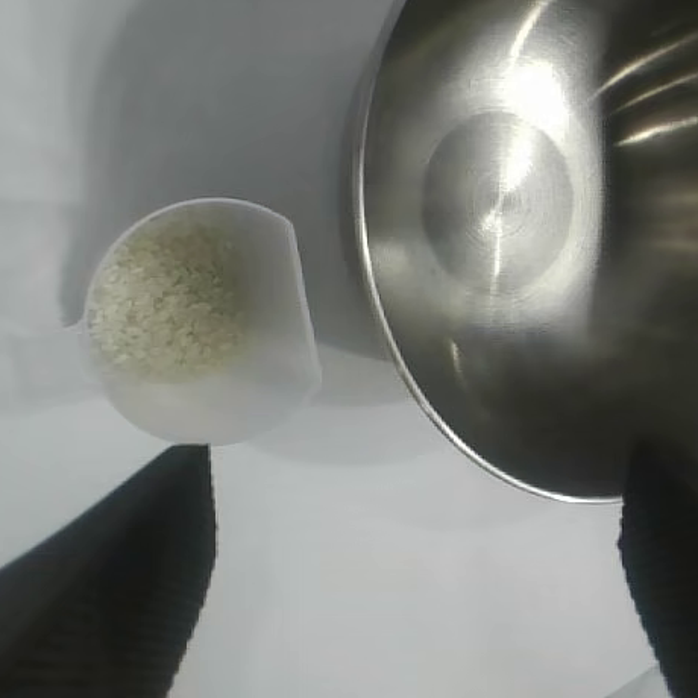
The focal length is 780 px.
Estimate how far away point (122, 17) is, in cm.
28.5
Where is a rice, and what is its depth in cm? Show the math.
Position in the image: (166, 314)
Edges: (168, 220), (168, 381)
Apparent size = 381 - 220 = 161 px
Physical size: about 6.2 cm
Depth = focal length * physical size / apparent size = 780 * 6.2 / 161 = 30.0 cm
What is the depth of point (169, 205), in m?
0.297
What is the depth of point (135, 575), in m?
0.093
